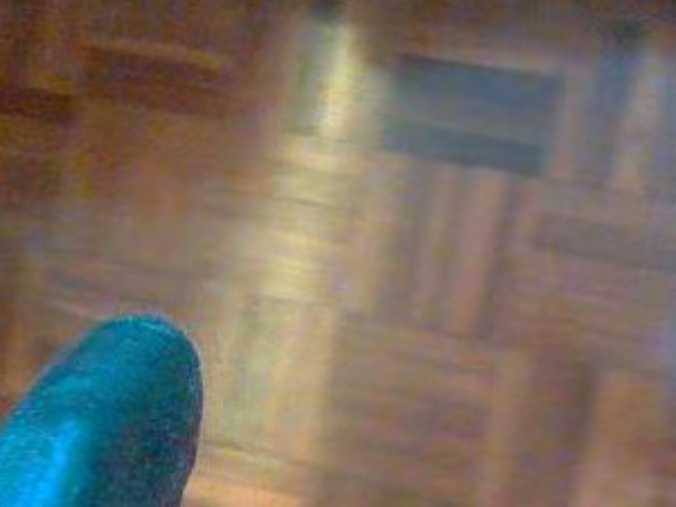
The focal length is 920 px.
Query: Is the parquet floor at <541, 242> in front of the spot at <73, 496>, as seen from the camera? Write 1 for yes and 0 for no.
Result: 0
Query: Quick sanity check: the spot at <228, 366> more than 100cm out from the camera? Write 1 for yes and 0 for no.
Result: 0
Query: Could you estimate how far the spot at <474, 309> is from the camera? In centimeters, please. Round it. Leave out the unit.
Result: 67
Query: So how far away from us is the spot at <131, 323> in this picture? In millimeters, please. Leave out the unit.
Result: 99
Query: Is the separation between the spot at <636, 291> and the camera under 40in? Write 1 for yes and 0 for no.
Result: 1
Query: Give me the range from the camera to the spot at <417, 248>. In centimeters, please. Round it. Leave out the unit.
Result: 68
